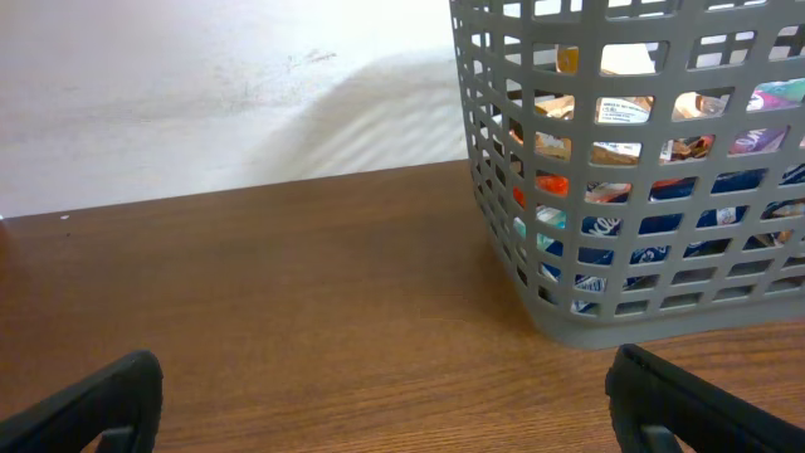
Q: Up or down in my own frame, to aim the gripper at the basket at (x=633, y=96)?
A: up
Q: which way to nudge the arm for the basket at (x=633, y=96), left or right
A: right
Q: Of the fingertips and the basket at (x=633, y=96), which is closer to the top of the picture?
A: the basket at (x=633, y=96)
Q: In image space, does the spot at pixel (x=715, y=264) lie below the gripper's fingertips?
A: no
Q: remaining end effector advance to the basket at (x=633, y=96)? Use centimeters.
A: roughly 11.6 centimeters
